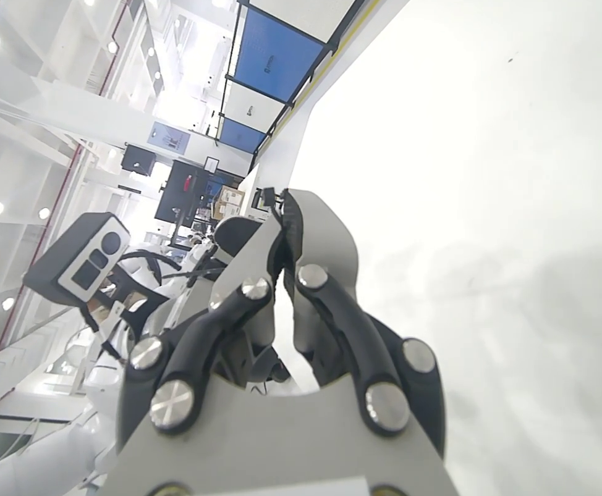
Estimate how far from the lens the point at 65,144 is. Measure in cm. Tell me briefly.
The range from the camera to the point at 65,144 is 581.5 cm.

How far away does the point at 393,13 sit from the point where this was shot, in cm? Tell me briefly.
The point at 393,13 has a depth from the camera of 166.2 cm.

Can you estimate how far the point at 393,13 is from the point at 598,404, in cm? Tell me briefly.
As the crow flies, the point at 598,404 to the point at 393,13 is 227.3 cm.

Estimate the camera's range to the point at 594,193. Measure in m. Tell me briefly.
Measured from the camera, the point at 594,193 is 0.153 m away.

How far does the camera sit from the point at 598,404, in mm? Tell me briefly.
Measured from the camera, the point at 598,404 is 139 mm away.

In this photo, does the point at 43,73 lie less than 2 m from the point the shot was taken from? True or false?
false

